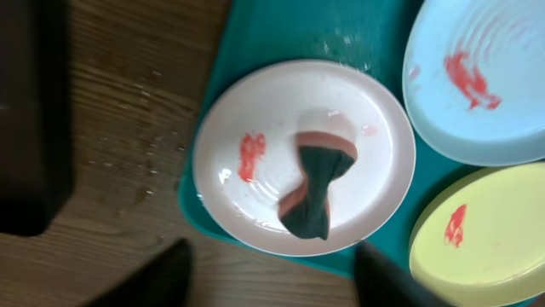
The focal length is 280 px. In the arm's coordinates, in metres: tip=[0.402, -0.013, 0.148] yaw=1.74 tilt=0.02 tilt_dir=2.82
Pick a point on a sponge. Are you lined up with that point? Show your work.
Sponge: pixel (328, 153)
Going straight down, the gripper lands at: (271, 118)
Error right in the image ≈ 0.045 m
Error up in the image ≈ -0.021 m
Image right, in the arm's axes = (cos(yaw), sin(yaw)) = (cos(1.74), sin(1.74)) = (-0.168, 0.986)
Image up, in the arm's axes = (-sin(yaw), cos(yaw)) = (-0.986, -0.168)
Move = error right * image right + error up * image up = 0.045 * (-0.168, 0.986) + (-0.021) * (-0.986, -0.168) = (0.013, 0.048) m
Target = tip + move = (0.402, -0.013) + (0.013, 0.048) = (0.415, 0.035) m
Length of the move = sqrt(0.013^2 + 0.048^2) = 0.050 m
Lined up (within 0.02 m)? 0.050 >= 0.02, so no
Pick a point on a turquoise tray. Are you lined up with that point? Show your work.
Turquoise tray: pixel (351, 32)
Going straight down, the gripper lands at: (271, 118)
Error right in the image ≈ 0.059 m
Error up in the image ≈ 0.067 m
Image right, in the arm's axes = (cos(yaw), sin(yaw)) = (cos(1.74), sin(1.74)) = (-0.168, 0.986)
Image up, in the arm's axes = (-sin(yaw), cos(yaw)) = (-0.986, -0.168)
Move = error right * image right + error up * image up = 0.059 * (-0.168, 0.986) + 0.067 * (-0.986, -0.168) = (-0.076, 0.047) m
Target = tip + move = (0.402, -0.013) + (-0.076, 0.047) = (0.326, 0.034) m
Length of the move = sqrt((-0.076)^2 + 0.047^2) = 0.089 m
Lined up (within 0.02 m)? 0.089 >= 0.02, so no
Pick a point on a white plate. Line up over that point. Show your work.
White plate: pixel (294, 98)
Going straight down, the gripper lands at: (271, 118)
Error right in the image ≈ 0.018 m
Error up in the image ≈ 0.017 m
Image right, in the arm's axes = (cos(yaw), sin(yaw)) = (cos(1.74), sin(1.74)) = (-0.168, 0.986)
Image up, in the arm's axes = (-sin(yaw), cos(yaw)) = (-0.986, -0.168)
Move = error right * image right + error up * image up = 0.018 * (-0.168, 0.986) + 0.017 * (-0.986, -0.168) = (-0.020, 0.015) m
Target = tip + move = (0.402, -0.013) + (-0.020, 0.015) = (0.382, 0.002) m
Length of the move = sqrt((-0.020)^2 + 0.015^2) = 0.025 m
Lined up already (within 0.02 m)? 0.025 >= 0.02, so no
